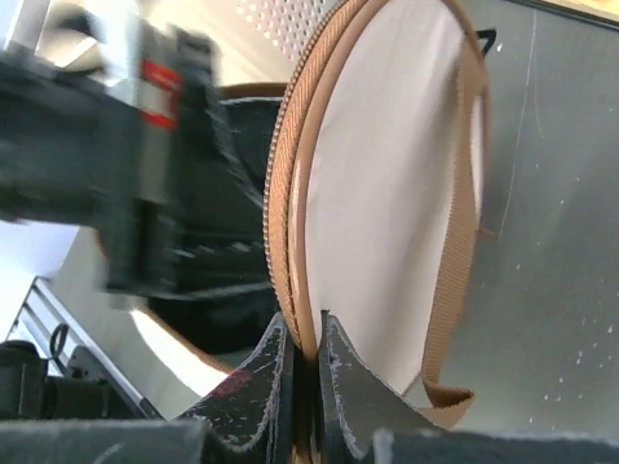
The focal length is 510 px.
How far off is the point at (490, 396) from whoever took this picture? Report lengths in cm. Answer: Looks like 30.0 centimetres.
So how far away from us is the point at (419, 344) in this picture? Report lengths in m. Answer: It's roughly 0.180 metres from the lens.
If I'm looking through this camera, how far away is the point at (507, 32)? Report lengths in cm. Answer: It's about 37.8 centimetres away.
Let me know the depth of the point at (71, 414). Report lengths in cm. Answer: Roughly 49.1 centimetres.
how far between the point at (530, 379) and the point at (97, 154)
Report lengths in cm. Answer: Looks like 25.7 centimetres.
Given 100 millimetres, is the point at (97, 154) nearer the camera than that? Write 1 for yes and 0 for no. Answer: 0
